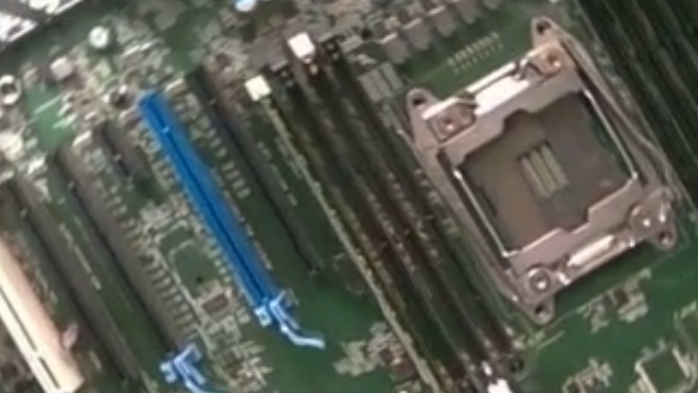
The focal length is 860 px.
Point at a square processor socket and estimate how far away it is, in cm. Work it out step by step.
Pixel: (548, 169)
Endpoints: (492, 73), (604, 263)
Size in pixels = √((604 - 492)² + (263 - 73)²) = 221 px
Physical size ≈ 8.5 cm
Depth = focal length × physical size / size in pixels = 860 × 8.5 / 221 = 33.1 cm
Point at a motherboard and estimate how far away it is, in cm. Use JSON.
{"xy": [441, 149], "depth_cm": 33.0}
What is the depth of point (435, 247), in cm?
33.2
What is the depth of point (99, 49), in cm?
33.2
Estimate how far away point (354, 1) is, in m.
0.33
